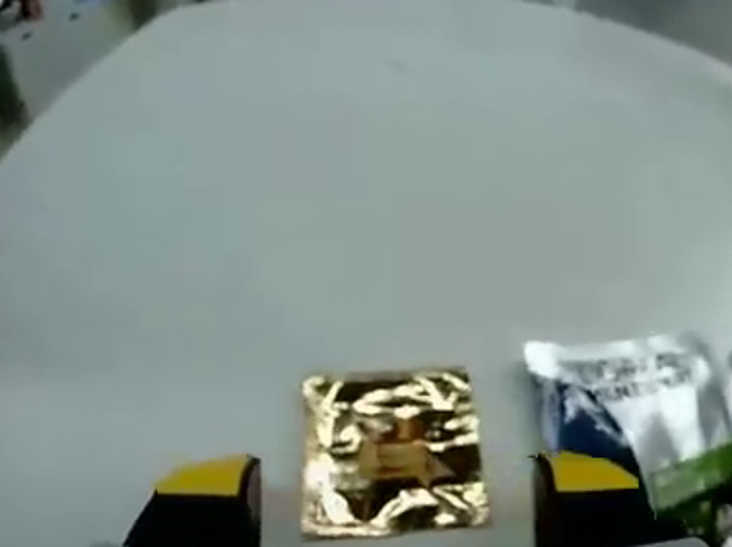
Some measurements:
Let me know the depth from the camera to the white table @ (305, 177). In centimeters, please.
Around 24.6 centimetres.
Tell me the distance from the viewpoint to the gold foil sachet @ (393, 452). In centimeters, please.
Around 13.7 centimetres.
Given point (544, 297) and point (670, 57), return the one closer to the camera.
Point (544, 297).
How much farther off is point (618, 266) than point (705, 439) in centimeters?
Around 7.4 centimetres.
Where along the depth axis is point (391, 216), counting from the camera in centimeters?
Around 22.1 centimetres.
